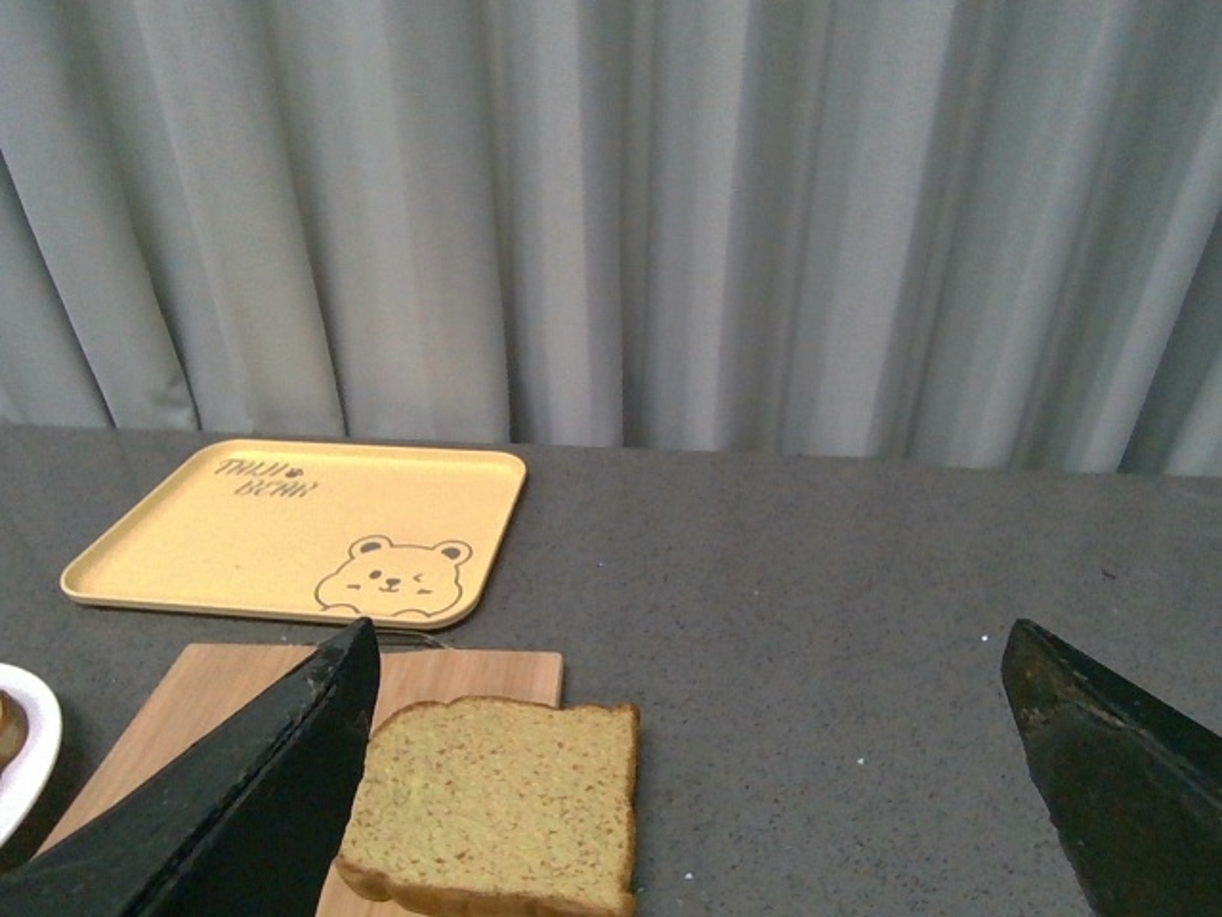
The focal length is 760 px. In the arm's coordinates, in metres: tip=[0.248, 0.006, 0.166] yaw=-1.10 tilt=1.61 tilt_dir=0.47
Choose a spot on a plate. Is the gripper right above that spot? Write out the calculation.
Plate: at (23, 782)
Going straight down, the gripper lands: below the image
Gap right in the image ≈ -0.317 m
Gap up in the image ≈ 0.186 m
Image right, in the arm's axes = (cos(yaw), sin(yaw)) = (cos(-1.10), sin(-1.10)) = (0.454, -0.891)
Image up, in the arm's axes = (-sin(yaw), cos(yaw)) = (0.891, 0.454)
Move = gap right × image right + gap up × image up = -0.317 × (0.454, -0.891) + 0.186 × (0.891, 0.454) = (0.022, 0.367) m
Goal = tip + move = (0.248, 0.006) + (0.022, 0.367) = (0.270, 0.373) m
Distance to move = √(0.022² + 0.367²) = 0.368 m
Lined up (within 0.02 m)? 0.368 ≥ 0.02, so no
